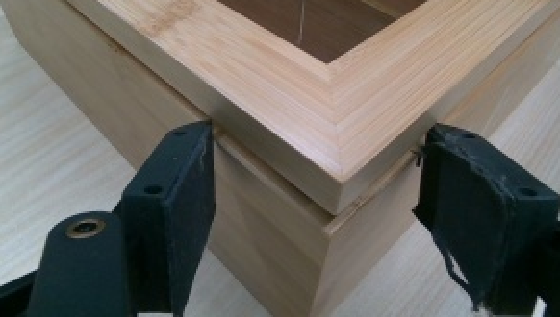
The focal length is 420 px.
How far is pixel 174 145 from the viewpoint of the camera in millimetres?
82

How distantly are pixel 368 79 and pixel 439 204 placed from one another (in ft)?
0.097

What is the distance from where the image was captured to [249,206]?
10.1 cm

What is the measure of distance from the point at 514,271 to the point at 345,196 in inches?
1.19

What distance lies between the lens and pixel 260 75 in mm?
86

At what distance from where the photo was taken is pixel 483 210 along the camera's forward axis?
7.2 cm

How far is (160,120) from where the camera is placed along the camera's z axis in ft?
0.399

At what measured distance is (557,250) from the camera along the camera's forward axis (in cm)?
6.6

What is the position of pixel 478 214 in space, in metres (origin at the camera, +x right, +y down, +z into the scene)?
(0.035, 0.010, 0.074)

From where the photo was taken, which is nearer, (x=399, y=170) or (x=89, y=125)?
(x=399, y=170)

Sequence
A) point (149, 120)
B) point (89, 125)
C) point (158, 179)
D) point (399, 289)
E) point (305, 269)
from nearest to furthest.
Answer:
point (158, 179) < point (305, 269) < point (149, 120) < point (399, 289) < point (89, 125)

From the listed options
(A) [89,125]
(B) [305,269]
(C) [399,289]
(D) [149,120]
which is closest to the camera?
(B) [305,269]

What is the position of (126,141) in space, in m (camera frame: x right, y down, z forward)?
(-0.065, -0.007, 0.176)

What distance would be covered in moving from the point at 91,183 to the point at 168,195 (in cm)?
13.3

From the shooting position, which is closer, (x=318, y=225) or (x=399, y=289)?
(x=318, y=225)

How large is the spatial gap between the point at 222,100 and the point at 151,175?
2.2 cm

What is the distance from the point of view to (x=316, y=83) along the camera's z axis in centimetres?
8.5

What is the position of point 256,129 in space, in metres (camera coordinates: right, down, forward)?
(-0.004, -0.006, 0.080)

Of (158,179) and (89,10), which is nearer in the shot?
(158,179)

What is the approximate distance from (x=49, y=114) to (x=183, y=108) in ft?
0.469

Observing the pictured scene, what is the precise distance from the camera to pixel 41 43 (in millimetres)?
201

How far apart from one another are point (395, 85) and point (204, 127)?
41 mm

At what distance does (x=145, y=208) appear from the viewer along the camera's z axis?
0.067 m
